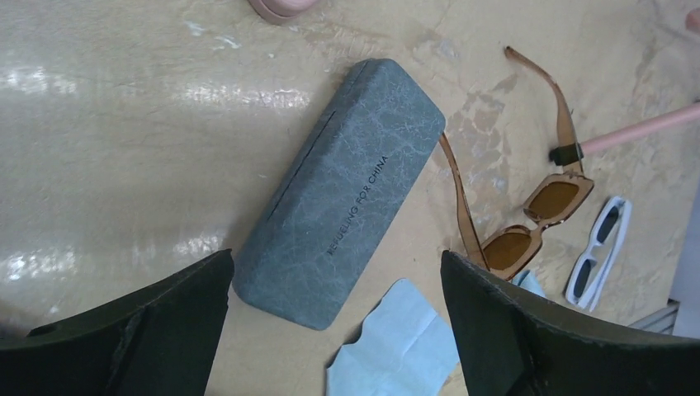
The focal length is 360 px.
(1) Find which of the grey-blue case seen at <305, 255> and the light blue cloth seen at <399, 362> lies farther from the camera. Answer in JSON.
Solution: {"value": "light blue cloth"}
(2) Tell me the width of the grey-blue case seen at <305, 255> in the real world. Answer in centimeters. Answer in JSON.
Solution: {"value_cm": 7.0}
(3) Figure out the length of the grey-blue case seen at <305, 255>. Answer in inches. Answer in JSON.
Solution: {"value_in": 6.2}
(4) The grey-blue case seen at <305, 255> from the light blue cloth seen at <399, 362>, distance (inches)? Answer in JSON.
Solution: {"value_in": 6.6}
